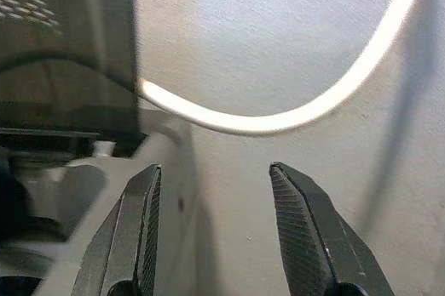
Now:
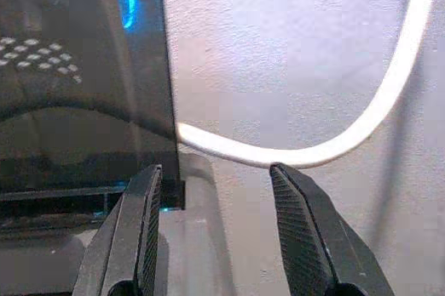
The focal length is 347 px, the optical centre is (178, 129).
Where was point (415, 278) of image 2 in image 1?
[406, 272]
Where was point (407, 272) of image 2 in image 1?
[398, 265]
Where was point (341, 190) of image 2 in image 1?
[333, 172]
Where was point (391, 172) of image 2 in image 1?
[389, 160]
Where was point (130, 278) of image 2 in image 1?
on the gripper
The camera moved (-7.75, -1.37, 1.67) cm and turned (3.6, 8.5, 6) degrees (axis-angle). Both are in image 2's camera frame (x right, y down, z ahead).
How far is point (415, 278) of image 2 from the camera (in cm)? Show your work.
Same point in image 1: (406, 272)
Lens distortion: small
Without the rotation = (406, 272) rotated by (-3.6, -8.5, -6) degrees = (356, 264)
Parallax in x = 356 − 415 = -59 px
Pixels from centre = 356 − 178 = 178 px
Depth = (focal length × move right − pixels from centre × move ahead) / parallax = (347 × (-7.75) − 178 × 1.67) / (-59) = (-2689.25 − 297.26) / (-59) = -2986.51 / (-59) = 50.6 cm
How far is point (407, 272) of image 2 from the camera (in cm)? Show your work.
Same point in image 1: (398, 265)
Lens distortion: small
Without the rotation = (398, 265) rotated by (-3.6, -8.5, -6) degrees = (349, 259)
Parallax in x = 349 − 407 = -58 px
Pixels from centre = 349 − 178 = 171 px
Depth = (focal length × move right − pixels from centre × move ahead) / parallax = (347 × (-7.75) − 171 × 1.67) / (-58) = (-2689.25 − 285.57) / (-58) = -2974.82 / (-58) = 51.3 cm
